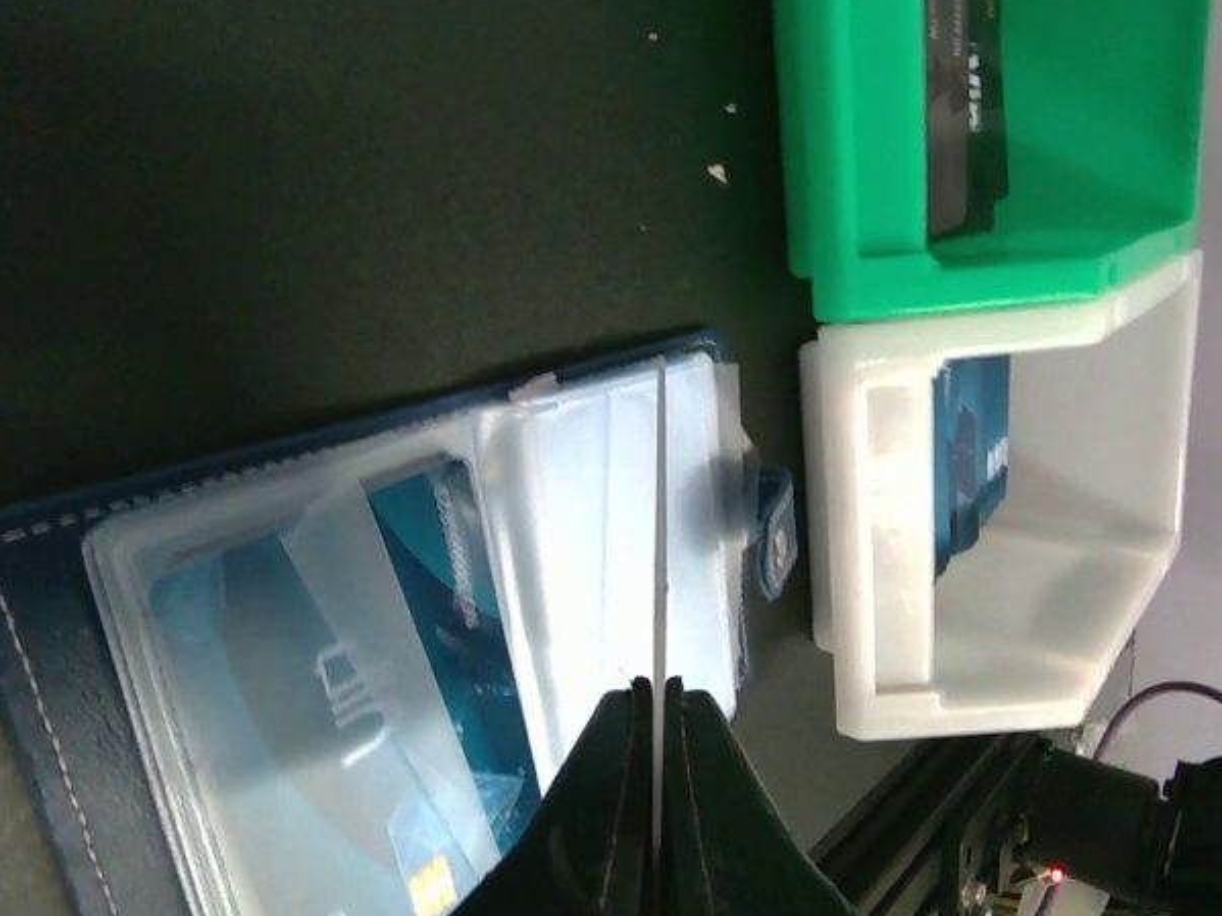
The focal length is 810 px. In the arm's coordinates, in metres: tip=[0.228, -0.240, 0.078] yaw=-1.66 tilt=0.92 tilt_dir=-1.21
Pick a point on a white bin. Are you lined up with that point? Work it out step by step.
White bin: at (1006, 645)
Where the gripper would land if it went straight down: (392, 629)
Error right in the picture ≈ 0.191 m
Error up in the picture ≈ -0.043 m
Picture right, in the arm's axes = (cos(yaw), sin(yaw)) = (cos(-1.66), sin(-1.66)) = (-0.089, -0.996)
Picture up, in the arm's axes = (-sin(yaw), cos(yaw)) = (0.996, -0.089)
Move = error right × picture right + error up × picture up = 0.191 × (-0.089, -0.996) + (-0.043) × (0.996, -0.089) = (-0.060, -0.186) m
Goal = tip + move = (0.228, -0.240) + (-0.060, -0.186) = (0.168, -0.426) m
Distance to move = √((-0.060)² + (-0.186)²) = 0.195 m
Lined up (within 0.02 m)? 0.195 ≥ 0.02, so no
